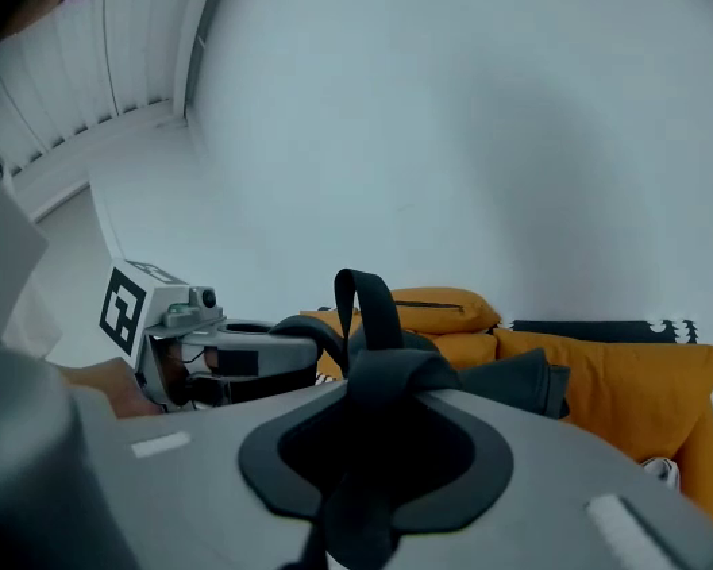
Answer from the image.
The spot at pixel x=305, y=183 lies at roughly 30.3 in from the camera.
Behind the spot at pixel x=493, y=405, at a greater camera distance, sits the spot at pixel x=532, y=331, by 13.3 in.
Seen from the camera, the spot at pixel x=280, y=169 lies at a depth of 33.0 in.
The spot at pixel x=550, y=189 lies at roughly 11.0 in from the camera.
A string stretched from the spot at pixel x=432, y=185 to the spot at pixel x=280, y=169 would measure 27.9 in.
